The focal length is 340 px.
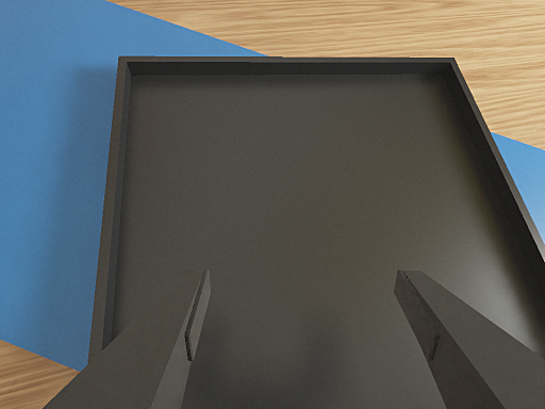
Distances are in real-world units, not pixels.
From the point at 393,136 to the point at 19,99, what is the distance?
225 mm

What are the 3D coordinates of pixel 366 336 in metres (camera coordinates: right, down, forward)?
(0.044, 0.061, 0.157)

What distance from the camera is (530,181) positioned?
0.695 feet

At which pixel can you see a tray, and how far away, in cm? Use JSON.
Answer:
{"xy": [310, 222], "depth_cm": 18.0}

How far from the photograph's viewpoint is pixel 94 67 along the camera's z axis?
213 mm

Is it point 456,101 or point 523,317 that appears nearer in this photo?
point 523,317

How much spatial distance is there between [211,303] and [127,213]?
0.063m

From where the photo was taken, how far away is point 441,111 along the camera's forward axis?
22.6cm

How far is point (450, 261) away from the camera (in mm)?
179

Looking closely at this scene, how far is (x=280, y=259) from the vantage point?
0.169 m

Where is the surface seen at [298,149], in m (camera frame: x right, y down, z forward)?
(0.015, -0.032, 0.199)

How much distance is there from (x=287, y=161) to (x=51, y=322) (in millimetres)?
139

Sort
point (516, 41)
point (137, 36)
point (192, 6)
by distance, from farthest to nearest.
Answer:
point (516, 41)
point (192, 6)
point (137, 36)

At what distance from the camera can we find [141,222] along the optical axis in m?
0.169

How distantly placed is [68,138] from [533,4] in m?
0.393

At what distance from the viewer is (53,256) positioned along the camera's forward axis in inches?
6.32

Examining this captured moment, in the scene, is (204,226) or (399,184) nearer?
(204,226)

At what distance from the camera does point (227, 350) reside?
14.8 cm
